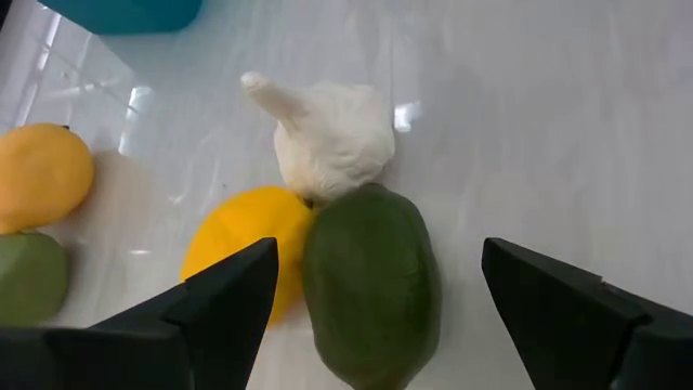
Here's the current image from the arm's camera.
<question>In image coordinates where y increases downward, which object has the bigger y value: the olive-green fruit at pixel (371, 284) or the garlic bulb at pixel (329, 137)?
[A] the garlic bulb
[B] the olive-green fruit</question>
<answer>B</answer>
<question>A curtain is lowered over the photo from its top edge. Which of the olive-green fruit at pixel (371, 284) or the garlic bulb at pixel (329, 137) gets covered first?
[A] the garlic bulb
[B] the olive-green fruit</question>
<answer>A</answer>
